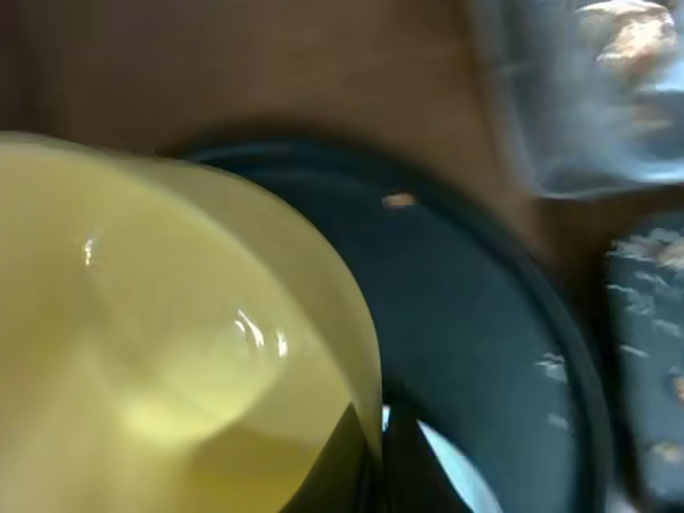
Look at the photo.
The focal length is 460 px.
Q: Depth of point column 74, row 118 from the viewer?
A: Roughly 29.5 cm.
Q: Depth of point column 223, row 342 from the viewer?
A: Roughly 13.3 cm.
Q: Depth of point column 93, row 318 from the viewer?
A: Roughly 13.7 cm.
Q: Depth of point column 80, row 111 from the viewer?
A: Roughly 29.4 cm.
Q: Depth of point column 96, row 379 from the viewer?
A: Roughly 13.9 cm.
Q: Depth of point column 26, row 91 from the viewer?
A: Roughly 30.0 cm.
